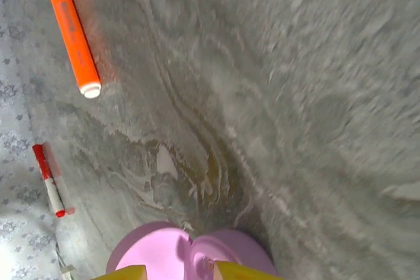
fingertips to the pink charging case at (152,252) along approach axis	27 mm
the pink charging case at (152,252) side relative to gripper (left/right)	Left
